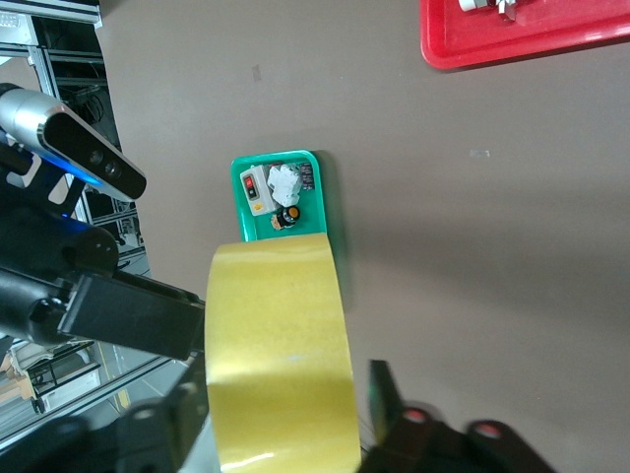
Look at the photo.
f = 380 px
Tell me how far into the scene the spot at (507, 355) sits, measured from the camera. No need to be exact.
60 cm.
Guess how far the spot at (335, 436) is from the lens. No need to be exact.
13 cm.
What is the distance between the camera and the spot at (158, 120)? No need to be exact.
108 cm.
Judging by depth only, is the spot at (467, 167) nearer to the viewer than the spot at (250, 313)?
No.
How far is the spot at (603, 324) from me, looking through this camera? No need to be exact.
50 cm.
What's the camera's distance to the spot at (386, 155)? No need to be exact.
65 cm.
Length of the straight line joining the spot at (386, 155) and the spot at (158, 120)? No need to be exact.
74 cm.
